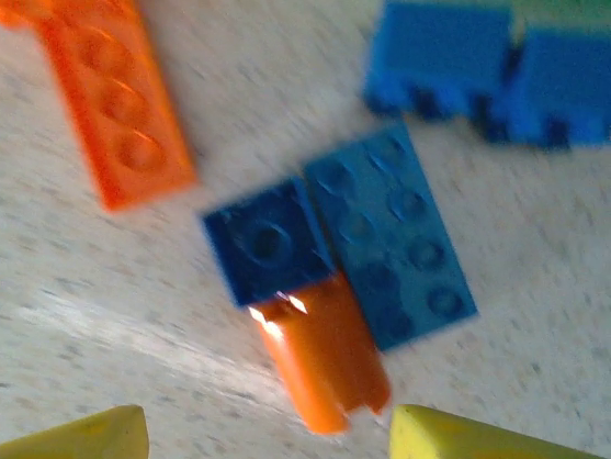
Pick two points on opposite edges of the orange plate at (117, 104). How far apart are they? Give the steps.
Physical span ≈ 3.2 cm
Edges: (70, 113), (162, 77)
Apparent span = √((162 - 70)² + (113 - 77)²) = 99 px
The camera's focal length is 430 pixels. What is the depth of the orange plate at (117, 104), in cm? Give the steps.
Distance from the camera = focal length · physical span / apparent span = 430 · 3.2 / 99 = 13.9 cm
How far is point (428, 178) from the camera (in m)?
0.141
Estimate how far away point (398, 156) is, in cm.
12.3
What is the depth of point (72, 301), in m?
0.159
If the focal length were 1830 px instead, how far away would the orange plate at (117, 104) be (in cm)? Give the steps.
Distance from the camera = focal length · physical span / apparent span = 1830 · 3.2 / 99 = 59.2 cm
